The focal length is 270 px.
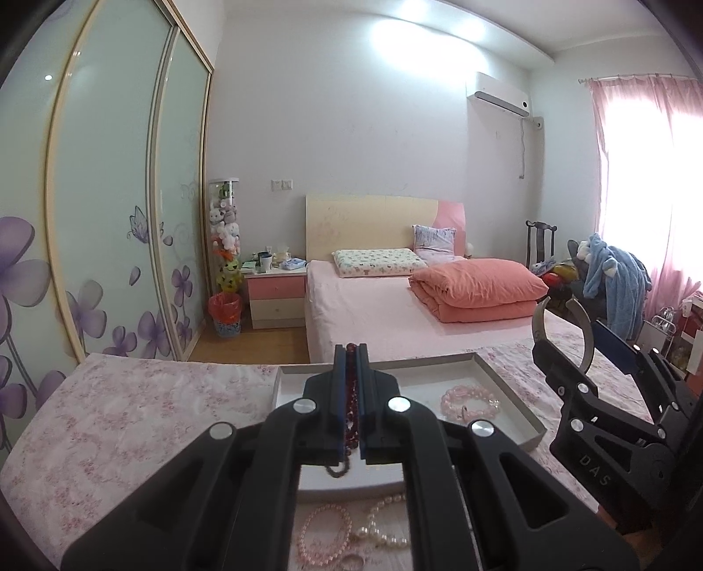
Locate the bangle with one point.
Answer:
(586, 337)

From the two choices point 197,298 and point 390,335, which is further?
point 197,298

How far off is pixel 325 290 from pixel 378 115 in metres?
1.609

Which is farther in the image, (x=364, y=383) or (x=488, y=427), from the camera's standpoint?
(x=364, y=383)

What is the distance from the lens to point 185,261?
5.350ft

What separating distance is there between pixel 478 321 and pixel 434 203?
1.401 meters

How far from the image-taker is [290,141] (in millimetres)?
1950

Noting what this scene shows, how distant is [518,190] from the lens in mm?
2479

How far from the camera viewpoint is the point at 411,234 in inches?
90.72

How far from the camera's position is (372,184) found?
7.198ft

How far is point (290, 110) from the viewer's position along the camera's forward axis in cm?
185.9

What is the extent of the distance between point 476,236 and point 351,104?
1769 millimetres

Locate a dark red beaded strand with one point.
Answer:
(350, 396)

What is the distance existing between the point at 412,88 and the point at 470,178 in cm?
105.1

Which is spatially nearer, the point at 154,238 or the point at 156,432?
the point at 156,432

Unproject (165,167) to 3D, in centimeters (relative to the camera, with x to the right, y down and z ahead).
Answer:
(-110.8, -71.8, 122.5)

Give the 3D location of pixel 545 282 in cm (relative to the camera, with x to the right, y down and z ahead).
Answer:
(169.9, -3.5, 190.0)

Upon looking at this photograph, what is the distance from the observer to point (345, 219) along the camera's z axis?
2.171 metres

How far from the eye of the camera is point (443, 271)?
137.5 cm
